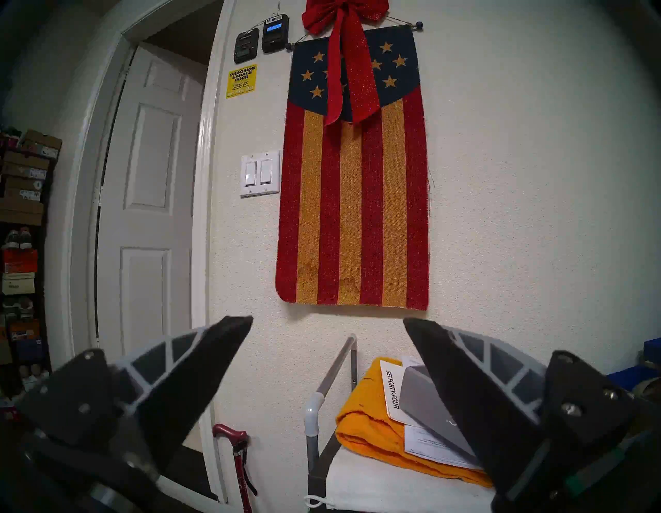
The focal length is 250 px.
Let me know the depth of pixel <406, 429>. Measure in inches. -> The camera depth at pixel <406, 429> is 8.8 inches.
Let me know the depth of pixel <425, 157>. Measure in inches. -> The camera depth at pixel <425, 157> is 20.8 inches.
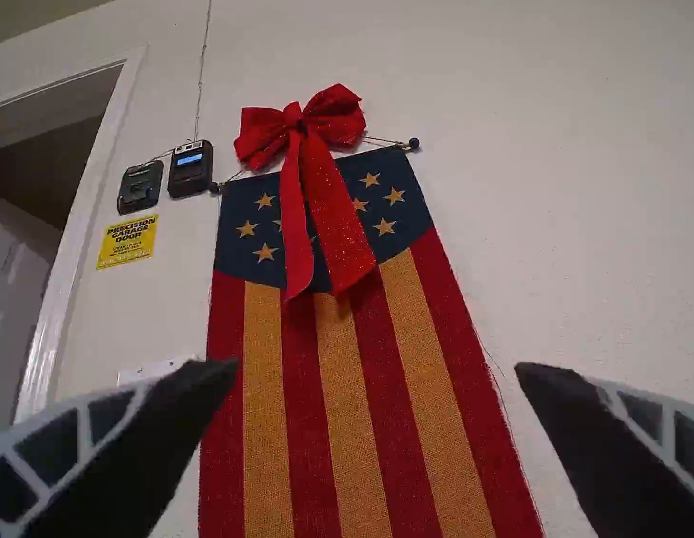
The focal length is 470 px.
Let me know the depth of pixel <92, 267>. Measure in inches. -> The camera depth at pixel <92, 267> is 29.9 inches.
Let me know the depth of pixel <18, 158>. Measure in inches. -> The camera depth at pixel <18, 158> is 57.4 inches.
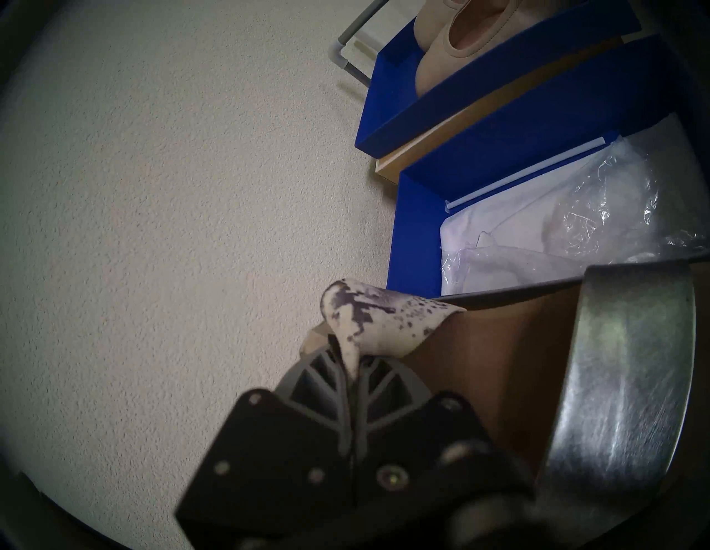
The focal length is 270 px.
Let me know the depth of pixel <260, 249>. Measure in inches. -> The camera depth at pixel <260, 249> is 11.3 inches.
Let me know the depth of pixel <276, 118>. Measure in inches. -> The camera depth at pixel <276, 118> is 12.9 inches.
